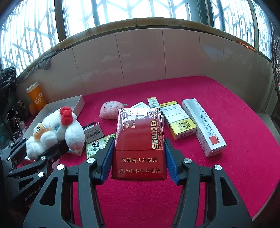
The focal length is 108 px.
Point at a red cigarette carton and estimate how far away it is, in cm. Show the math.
Pixel: (140, 140)
Endpoints: (114, 144), (164, 143)
Size in pixels = √((164 − 114)² + (144 − 143)²) = 50 px
True size ≈ 5.0 cm
Distance from the camera = focal length × true size / size in pixels = 108 × 5.0 / 50 = 10.8 cm
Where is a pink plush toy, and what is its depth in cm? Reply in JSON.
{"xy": [110, 110], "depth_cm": 28.7}
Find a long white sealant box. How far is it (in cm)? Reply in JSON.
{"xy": [203, 126], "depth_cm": 20.4}
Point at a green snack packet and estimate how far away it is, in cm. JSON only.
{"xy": [98, 145], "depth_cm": 23.0}
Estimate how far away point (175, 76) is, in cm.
48.2
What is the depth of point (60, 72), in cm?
38.5
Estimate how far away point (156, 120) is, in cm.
11.8
